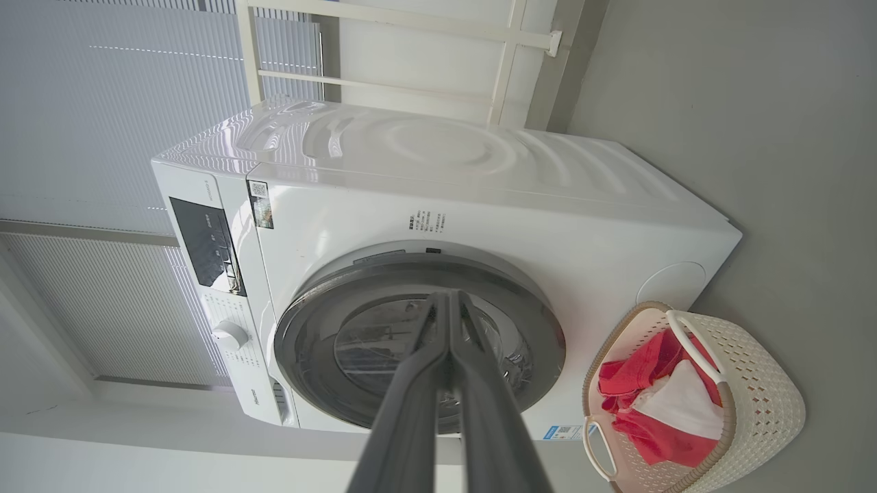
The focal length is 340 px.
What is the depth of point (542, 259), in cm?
47.1
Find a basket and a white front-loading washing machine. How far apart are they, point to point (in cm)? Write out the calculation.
Basket: pixel (762, 402), depth ≈ 35.7 cm
White front-loading washing machine: pixel (351, 209), depth ≈ 43.0 cm
Gap across the image ≈ 52.1 cm
Depth gap = 43.0 - 35.7 = 7.3 cm
Total distance = √(gap across the image² + depth gap²) = √(52.1² + 7.3²) = 52.6 cm
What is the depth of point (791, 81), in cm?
44.7
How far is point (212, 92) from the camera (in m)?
1.161
